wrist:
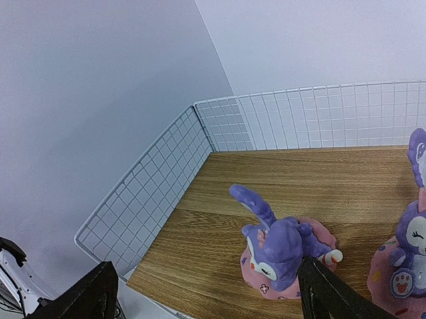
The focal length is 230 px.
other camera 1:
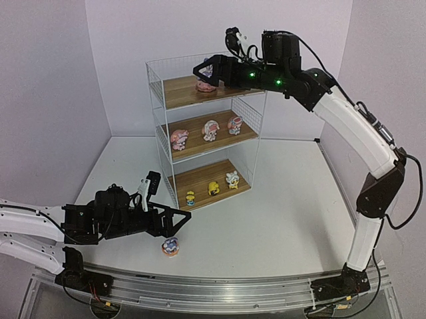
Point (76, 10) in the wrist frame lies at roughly 420 mm from the camera.
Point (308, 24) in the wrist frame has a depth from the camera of 442 mm.
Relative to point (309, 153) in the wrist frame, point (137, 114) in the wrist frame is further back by 376 mm.
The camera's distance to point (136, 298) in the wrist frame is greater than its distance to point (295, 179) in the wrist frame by 396 mm.
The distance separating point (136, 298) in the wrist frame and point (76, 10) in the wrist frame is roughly 833 mm.
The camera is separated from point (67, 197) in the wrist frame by 544 mm.
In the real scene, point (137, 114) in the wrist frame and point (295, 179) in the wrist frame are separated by 505 mm, point to point.
